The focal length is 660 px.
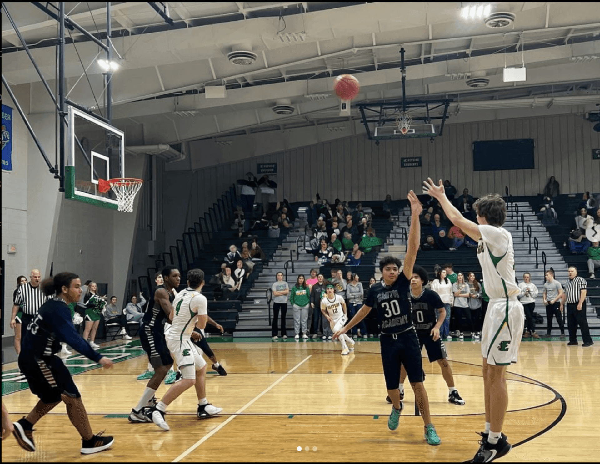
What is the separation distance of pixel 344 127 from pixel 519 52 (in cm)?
890

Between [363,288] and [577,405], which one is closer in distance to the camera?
[577,405]

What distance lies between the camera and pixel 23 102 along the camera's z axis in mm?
16188

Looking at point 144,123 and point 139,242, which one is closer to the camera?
point 144,123

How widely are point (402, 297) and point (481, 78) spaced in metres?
13.7

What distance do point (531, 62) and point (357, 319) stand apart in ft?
43.3

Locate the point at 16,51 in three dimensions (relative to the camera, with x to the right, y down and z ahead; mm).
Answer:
(-5947, -3779, 13938)

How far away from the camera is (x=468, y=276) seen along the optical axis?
19219 mm

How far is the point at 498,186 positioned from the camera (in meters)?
28.9

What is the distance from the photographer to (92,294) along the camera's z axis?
15.9 metres

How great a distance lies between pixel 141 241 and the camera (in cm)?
2506

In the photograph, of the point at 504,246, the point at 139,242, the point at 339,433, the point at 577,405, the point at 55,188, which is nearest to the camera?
the point at 504,246

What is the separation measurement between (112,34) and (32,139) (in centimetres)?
413

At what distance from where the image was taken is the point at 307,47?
51.0 feet

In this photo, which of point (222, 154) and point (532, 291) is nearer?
point (532, 291)

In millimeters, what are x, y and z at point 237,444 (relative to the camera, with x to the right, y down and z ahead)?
(-581, 1976, 6184)

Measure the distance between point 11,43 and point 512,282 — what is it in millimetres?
12066

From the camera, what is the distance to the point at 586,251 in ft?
71.0

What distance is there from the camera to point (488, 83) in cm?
1917

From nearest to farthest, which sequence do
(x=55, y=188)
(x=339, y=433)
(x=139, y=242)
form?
(x=339, y=433) → (x=55, y=188) → (x=139, y=242)

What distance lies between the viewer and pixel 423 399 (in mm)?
6203

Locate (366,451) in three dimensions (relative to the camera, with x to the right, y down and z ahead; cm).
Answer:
(58, 193, 583)

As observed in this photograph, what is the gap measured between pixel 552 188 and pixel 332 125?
982 cm
